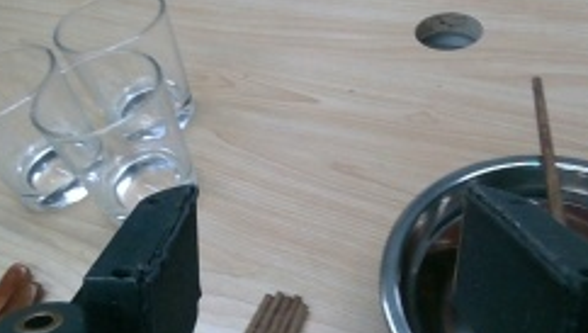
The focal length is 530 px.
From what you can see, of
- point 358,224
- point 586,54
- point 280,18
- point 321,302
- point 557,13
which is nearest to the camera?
point 321,302

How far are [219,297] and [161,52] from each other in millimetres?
164

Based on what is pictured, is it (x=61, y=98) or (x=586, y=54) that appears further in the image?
(x=586, y=54)

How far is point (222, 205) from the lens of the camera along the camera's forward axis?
0.33 m

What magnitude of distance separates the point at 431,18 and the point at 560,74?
0.11m

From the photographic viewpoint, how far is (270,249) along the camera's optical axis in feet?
0.97

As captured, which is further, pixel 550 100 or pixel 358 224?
pixel 550 100

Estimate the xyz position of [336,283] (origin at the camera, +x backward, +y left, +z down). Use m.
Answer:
(-0.276, -0.022, 0.061)

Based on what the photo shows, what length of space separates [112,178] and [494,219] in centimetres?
24.0

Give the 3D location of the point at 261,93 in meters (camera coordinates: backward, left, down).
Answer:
(-0.394, 0.025, -0.054)

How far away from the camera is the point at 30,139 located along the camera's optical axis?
307mm

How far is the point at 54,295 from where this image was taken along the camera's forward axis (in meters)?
0.30

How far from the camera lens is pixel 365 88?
37.9 cm

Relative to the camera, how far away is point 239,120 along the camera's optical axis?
1.241 feet

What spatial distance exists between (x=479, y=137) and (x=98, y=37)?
260 millimetres

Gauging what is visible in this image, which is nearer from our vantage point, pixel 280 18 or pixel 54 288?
pixel 54 288

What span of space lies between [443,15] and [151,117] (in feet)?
0.86

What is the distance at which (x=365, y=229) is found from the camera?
11.68 inches

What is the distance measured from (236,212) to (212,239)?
2.3cm

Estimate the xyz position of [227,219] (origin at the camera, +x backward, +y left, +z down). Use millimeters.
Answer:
(-317, 40, 32)

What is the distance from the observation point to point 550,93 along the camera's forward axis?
0.35 m

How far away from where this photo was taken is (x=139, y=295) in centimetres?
6.9

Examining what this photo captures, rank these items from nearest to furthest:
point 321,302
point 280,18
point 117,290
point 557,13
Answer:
1. point 117,290
2. point 321,302
3. point 557,13
4. point 280,18
